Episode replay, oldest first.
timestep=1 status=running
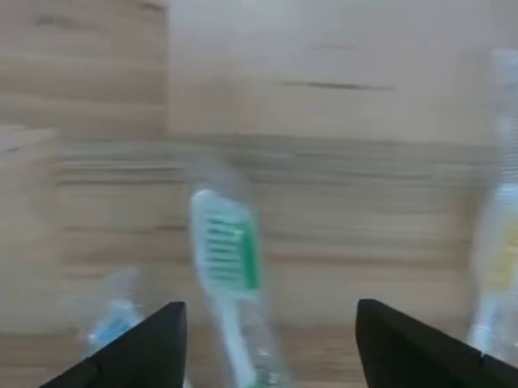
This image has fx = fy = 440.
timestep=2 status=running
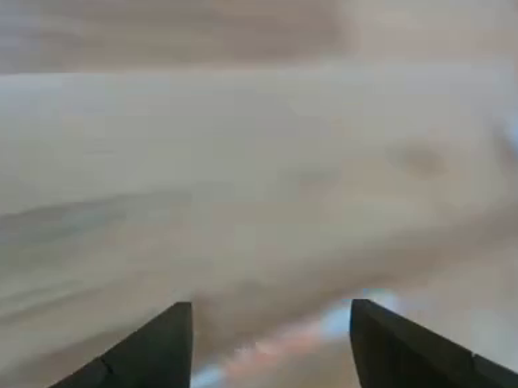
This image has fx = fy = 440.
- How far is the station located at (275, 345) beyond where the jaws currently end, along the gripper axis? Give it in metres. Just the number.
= 0.089
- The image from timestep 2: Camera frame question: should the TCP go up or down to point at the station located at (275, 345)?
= down
